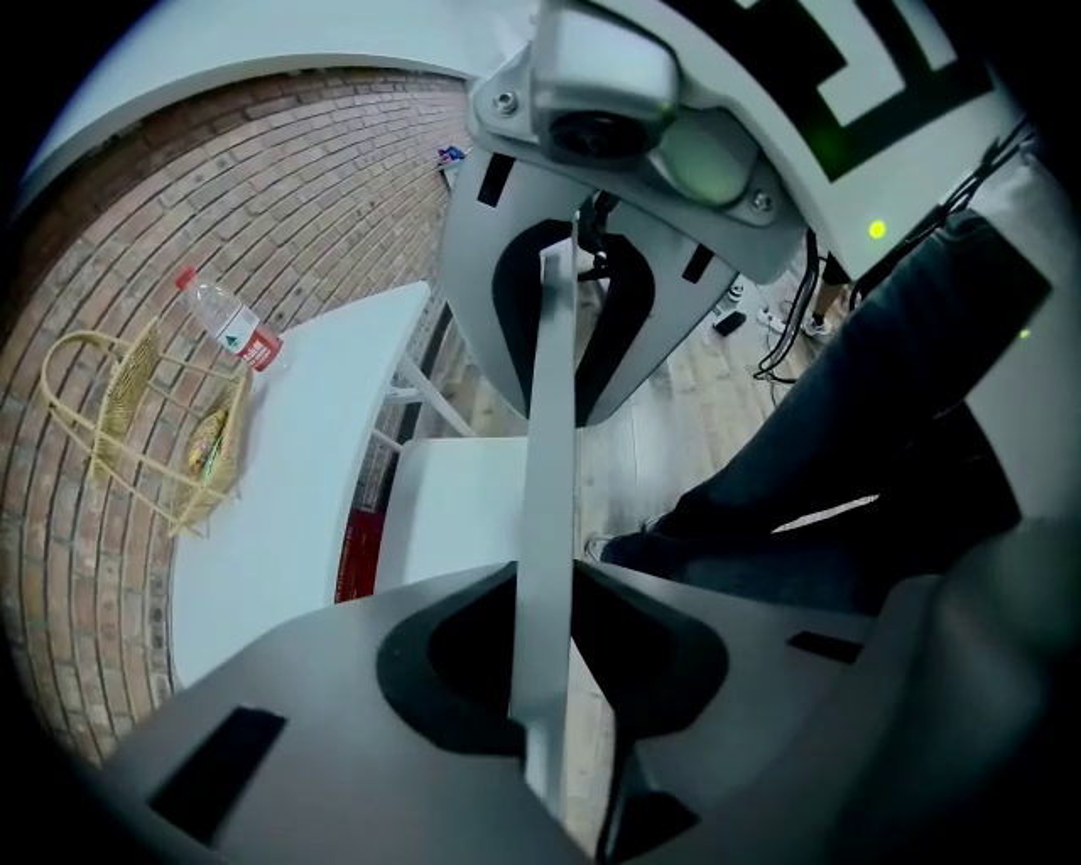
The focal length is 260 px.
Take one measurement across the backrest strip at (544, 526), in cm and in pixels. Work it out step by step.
True span ≈ 1.7 cm
Edges: (522, 526), (573, 528)
Span in the image = √((573 - 522)² + (528 - 526)²) = 51 px
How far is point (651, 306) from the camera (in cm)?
8.5
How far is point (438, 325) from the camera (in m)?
1.32
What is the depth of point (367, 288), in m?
0.80
